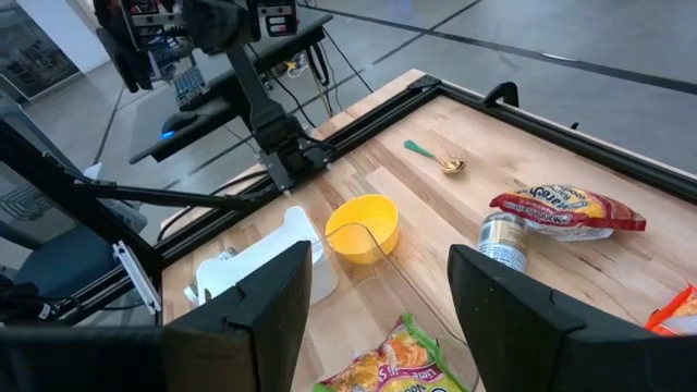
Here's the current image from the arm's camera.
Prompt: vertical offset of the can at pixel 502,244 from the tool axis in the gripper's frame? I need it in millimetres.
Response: 146 millimetres down

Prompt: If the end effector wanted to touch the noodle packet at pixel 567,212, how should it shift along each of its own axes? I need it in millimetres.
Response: 240 millimetres right, 103 millimetres down, 276 millimetres forward

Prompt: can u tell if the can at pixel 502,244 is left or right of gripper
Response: right

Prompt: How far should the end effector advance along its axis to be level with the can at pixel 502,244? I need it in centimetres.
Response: approximately 28.2 centimetres

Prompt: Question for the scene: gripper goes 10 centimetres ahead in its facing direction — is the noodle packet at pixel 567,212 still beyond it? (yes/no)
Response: yes

